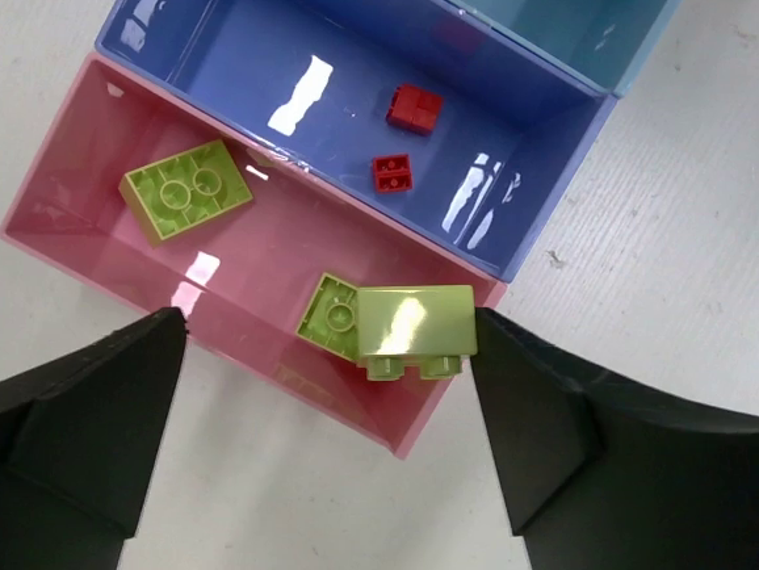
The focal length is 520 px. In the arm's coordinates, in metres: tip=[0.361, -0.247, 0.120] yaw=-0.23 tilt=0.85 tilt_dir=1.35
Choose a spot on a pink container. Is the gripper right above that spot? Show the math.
Pink container: pixel (240, 275)
Going straight down, the gripper lands at: (332, 291)
Gap right in the image ~ -0.045 m
Gap up in the image ~ 0.006 m
Image right, in the arm's axes = (cos(yaw), sin(yaw)) = (cos(-0.23), sin(-0.23)) = (0.974, -0.228)
Image up, in the arm's axes = (-sin(yaw), cos(yaw)) = (0.228, 0.974)
Move = gap right * image right + gap up * image up = -0.045 * (0.974, -0.228) + 0.006 * (0.228, 0.974) = (-0.042, 0.016) m
Goal = tip + move = (0.361, -0.247) + (-0.042, 0.016) = (0.319, -0.231) m
Distance to move = sqrt((-0.042)**2 + 0.016**2) = 0.045 m
Lined up (within 0.02 m)? 0.045 >= 0.02, so no
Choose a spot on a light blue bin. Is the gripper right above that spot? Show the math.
Light blue bin: pixel (591, 4)
Going straight down, the gripper lands at: (332, 291)
Gap right in the image ~ 0.123 m
Gap up in the image ~ 0.134 m
Image right, in the arm's axes = (cos(yaw), sin(yaw)) = (cos(-0.23), sin(-0.23)) = (0.974, -0.228)
Image up, in the arm's axes = (-sin(yaw), cos(yaw)) = (0.228, 0.974)
Move = gap right * image right + gap up * image up = 0.123 * (0.974, -0.228) + 0.134 * (0.228, 0.974) = (0.150, 0.102) m
Goal = tip + move = (0.361, -0.247) + (0.150, 0.102) = (0.511, -0.145) m
Distance to move = sqrt(0.150**2 + 0.102**2) = 0.181 m
Lined up (within 0.02 m)? 0.181 >= 0.02, so no
